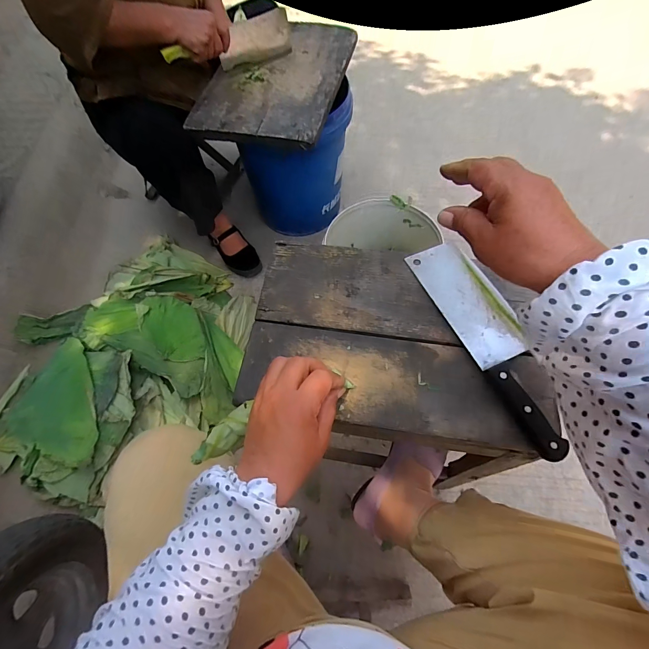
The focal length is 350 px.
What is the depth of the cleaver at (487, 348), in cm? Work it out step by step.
Edges: (428, 248), (568, 451)
Real size ~ 29.3 cm
Size in pixels = sqrt((568 - 428)**2 + (451 - 248)**2) = 247 px
Depth = focal length * real size / size in pixels = 350 * 29.3 / 247 = 41.5 cm
